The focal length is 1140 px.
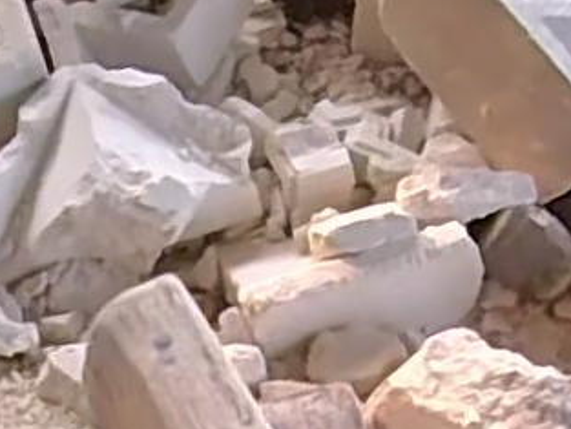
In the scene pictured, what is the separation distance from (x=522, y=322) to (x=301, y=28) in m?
0.363

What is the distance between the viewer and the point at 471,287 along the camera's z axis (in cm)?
84.2

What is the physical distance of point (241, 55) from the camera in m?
1.033

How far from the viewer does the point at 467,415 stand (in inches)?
28.44

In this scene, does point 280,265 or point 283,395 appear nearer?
point 283,395

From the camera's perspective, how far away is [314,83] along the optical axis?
1.041 meters

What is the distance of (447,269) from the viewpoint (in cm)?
81.5

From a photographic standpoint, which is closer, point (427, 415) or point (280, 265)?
point (427, 415)

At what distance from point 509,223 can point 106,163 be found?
0.298 m

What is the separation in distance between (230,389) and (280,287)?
0.266 meters

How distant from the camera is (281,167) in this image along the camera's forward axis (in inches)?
35.04

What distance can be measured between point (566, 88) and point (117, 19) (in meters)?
0.370

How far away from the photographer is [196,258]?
0.886m

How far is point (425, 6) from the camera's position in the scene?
0.842m

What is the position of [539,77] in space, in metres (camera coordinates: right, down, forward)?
(0.177, -0.096, 0.820)

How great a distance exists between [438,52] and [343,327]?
217 mm

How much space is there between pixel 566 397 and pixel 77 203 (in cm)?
35.6

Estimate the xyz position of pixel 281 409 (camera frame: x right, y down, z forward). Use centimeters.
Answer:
(-0.3, 12.4, 72.9)

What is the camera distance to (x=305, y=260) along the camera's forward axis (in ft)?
2.758

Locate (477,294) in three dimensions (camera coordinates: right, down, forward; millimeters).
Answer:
(140, 59, 853)
